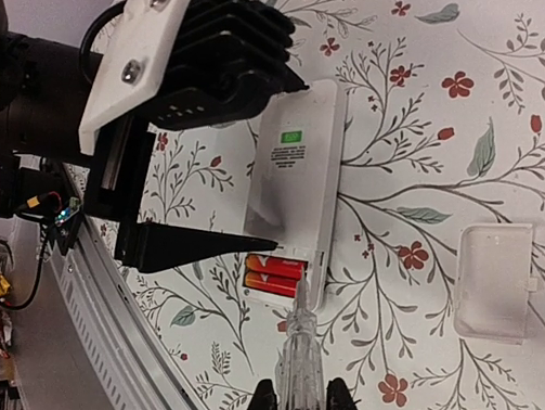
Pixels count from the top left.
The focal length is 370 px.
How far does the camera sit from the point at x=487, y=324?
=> Looks like 14.8 cm.
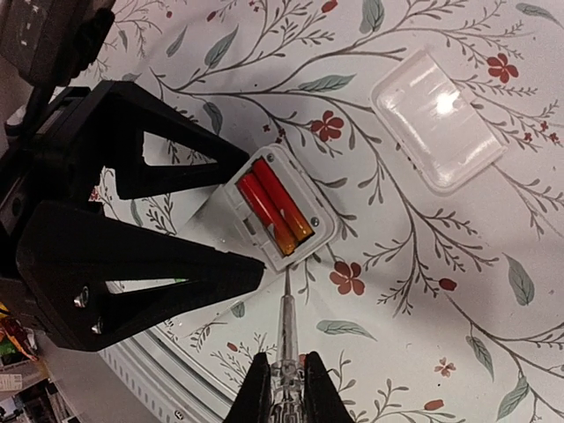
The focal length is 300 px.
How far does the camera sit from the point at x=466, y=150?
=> Looks like 10.8 cm.
